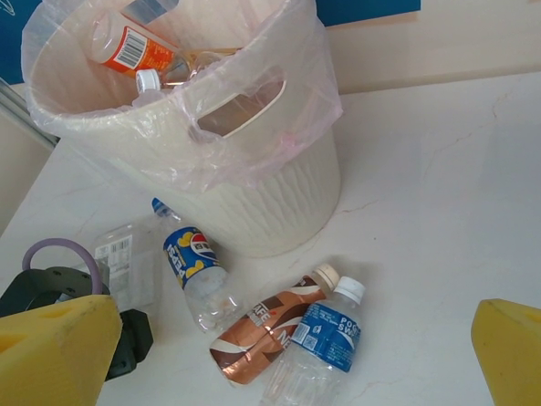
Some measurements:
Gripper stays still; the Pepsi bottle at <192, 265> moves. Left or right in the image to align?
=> right
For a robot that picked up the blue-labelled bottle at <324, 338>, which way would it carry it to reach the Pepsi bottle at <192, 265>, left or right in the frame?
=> left
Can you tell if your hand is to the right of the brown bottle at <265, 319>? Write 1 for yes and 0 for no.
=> 1
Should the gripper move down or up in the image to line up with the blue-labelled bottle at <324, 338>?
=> down
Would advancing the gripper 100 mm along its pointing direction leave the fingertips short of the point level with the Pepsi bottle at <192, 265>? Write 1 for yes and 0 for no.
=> 1
